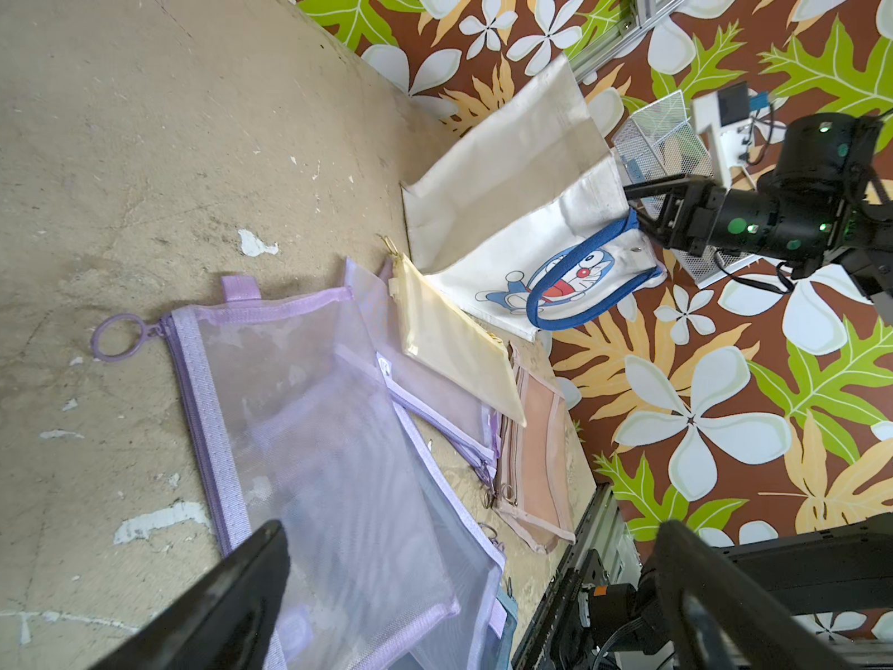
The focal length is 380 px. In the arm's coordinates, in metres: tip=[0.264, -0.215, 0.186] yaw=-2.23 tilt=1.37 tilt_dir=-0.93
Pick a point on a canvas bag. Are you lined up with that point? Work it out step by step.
Canvas bag: pixel (518, 196)
Going straight down, the gripper lands at: (170, 617)
Offset right in the image: about 0.102 m
Offset up in the image: about 0.341 m
Image right, in the arm's axes = (cos(yaw), sin(yaw)) = (cos(-2.23), sin(-2.23)) = (-0.612, -0.790)
Image up, in the arm's axes = (-sin(yaw), cos(yaw)) = (0.790, -0.612)
Move = offset right * image right + offset up * image up = 0.102 * (-0.612, -0.790) + 0.341 * (0.790, -0.612) = (0.207, -0.289) m
Target = tip + move = (0.264, -0.215) + (0.207, -0.289) = (0.471, -0.504) m
Distance to move = sqrt(0.207^2 + (-0.289)^2) = 0.355 m
Lined up (within 0.02 m)? 0.355 >= 0.02, so no
